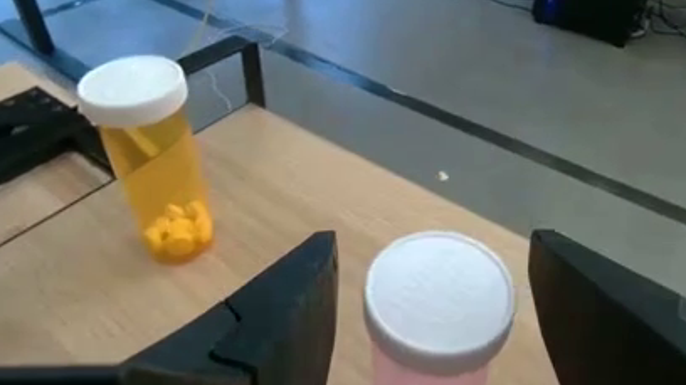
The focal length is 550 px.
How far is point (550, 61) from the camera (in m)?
2.270
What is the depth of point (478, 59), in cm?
226.5
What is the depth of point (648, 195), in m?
1.653
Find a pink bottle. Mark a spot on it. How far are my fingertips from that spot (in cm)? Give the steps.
Where the fingertips would meet: pixel (443, 250), depth ≈ 10.9 cm
Pink bottle: pixel (437, 281), depth ≈ 9.4 cm
Ahead = object depth - fingertip depth = 9.4 - 10.9 = -1.5 cm
Right of the fingertips ≈ -0.2 cm
Down from the fingertips ≈ 0.3 cm
Distance = sqrt(ahead^2 + right^2 + down^2) = sqrt((-1.5)^2 + (-0.2)^2 + 0.3^2) = 1.5 cm
